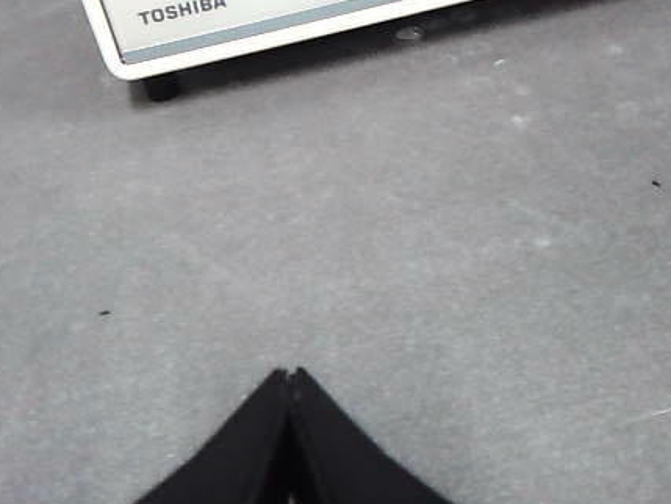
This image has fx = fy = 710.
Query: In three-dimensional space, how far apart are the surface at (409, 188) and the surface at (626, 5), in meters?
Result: approx 0.187 meters
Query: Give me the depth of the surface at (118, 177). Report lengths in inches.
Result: Its depth is about 13.2 inches.
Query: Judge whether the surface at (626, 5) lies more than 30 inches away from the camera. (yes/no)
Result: No
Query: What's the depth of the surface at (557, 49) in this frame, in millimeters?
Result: 370 millimeters from the camera.
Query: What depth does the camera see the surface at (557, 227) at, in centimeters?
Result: 27.5 centimeters or so.
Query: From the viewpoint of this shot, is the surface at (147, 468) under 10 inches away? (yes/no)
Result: Yes
